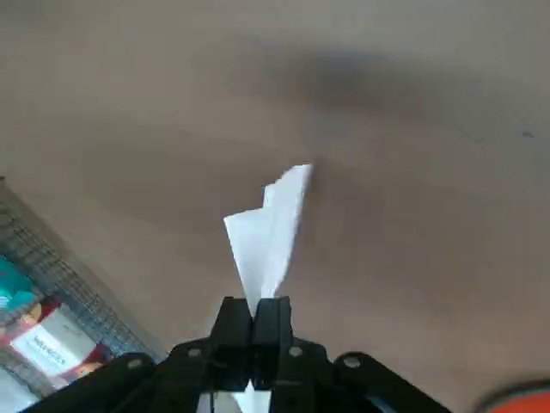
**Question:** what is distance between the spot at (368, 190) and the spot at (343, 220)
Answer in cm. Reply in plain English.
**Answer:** The 3D distance between the spot at (368, 190) and the spot at (343, 220) comes to 3.9 centimetres.

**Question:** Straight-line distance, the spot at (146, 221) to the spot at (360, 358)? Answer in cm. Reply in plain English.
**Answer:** The estimated distance from the spot at (360, 358) to the spot at (146, 221) is 32.1 centimetres.

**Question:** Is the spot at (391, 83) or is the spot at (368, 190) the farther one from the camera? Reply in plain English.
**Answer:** Given the spot at (391, 83) and the spot at (368, 190), the farther one from the lens is the spot at (368, 190).

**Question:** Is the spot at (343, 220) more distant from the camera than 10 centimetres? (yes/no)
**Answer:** Yes.

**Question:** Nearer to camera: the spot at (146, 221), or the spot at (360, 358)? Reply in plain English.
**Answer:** In the depth comparison of the spot at (146, 221) and the spot at (360, 358), the closer one is the spot at (360, 358).

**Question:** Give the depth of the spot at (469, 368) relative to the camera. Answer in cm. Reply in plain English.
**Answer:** From the viewpoint of this photo, the spot at (469, 368) is 38.5 centimetres away.

